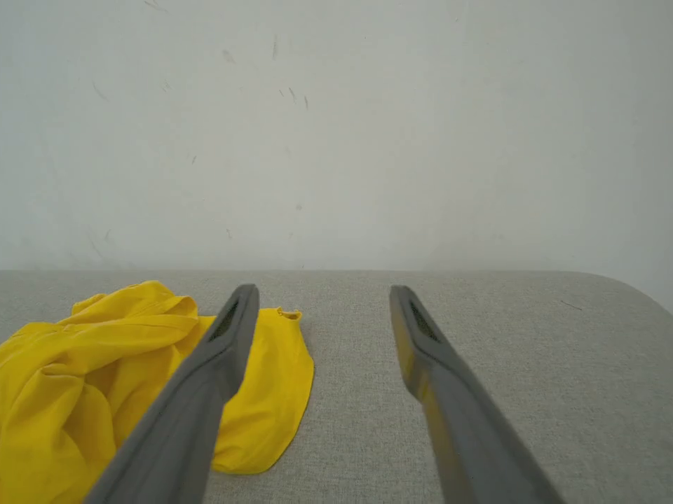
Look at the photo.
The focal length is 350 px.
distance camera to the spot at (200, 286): 17 inches
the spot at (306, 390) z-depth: 10 inches
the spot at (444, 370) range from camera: 3 inches
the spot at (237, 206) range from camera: 22 inches
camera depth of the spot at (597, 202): 20 inches
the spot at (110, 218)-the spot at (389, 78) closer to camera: the spot at (389, 78)
